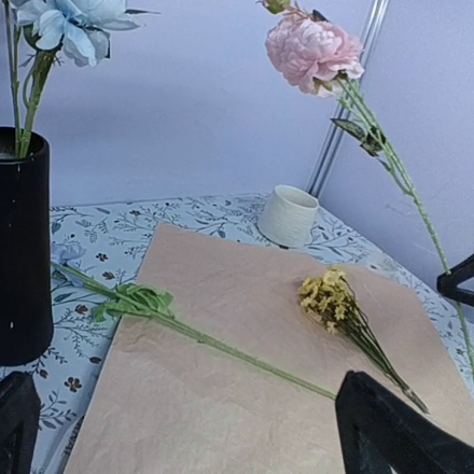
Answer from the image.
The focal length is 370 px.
> In the photo, does the pale blue bloom at pixel [85, 4] lie right or left of the black vase at pixel [1, 232]?
right
> Measured from the pale blue bloom at pixel [85, 4], is the black vase at pixel [1, 232] up or down in the camera frame?
down
